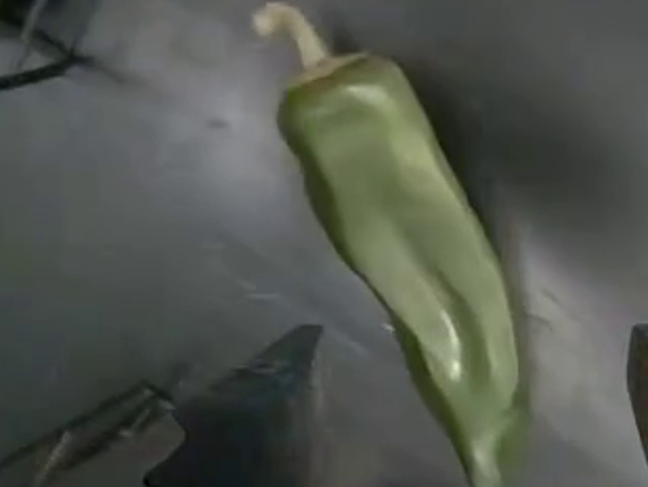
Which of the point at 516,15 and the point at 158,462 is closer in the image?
the point at 158,462

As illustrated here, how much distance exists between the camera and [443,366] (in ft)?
0.61

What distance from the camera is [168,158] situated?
22.1 cm

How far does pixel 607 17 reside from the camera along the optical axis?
183 millimetres

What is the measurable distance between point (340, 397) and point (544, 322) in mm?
71

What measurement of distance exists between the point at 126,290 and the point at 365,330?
0.08 metres

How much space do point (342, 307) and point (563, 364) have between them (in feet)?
0.24

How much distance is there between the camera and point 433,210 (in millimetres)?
173

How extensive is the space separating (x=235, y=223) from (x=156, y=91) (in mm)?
46

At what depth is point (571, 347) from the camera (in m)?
0.20

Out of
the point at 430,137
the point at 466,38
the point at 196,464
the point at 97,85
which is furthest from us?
the point at 97,85

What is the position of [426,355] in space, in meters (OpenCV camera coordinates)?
(0.029, 0.031, 0.187)

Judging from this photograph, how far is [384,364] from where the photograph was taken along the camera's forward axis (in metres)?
0.22

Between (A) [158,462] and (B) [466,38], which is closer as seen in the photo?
(A) [158,462]

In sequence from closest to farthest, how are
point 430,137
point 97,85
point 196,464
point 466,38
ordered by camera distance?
point 196,464
point 430,137
point 466,38
point 97,85

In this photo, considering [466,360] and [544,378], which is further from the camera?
[544,378]

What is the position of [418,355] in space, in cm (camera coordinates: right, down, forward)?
(2.7, 3.1, 19.1)

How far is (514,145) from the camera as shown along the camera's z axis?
19.5cm

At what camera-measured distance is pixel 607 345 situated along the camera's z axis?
202mm

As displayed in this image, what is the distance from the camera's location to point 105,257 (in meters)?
0.23

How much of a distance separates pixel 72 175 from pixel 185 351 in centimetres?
6.6

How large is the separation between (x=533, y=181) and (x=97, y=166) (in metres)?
0.14

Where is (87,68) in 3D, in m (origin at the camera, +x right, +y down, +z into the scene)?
(-0.070, -0.053, 0.220)
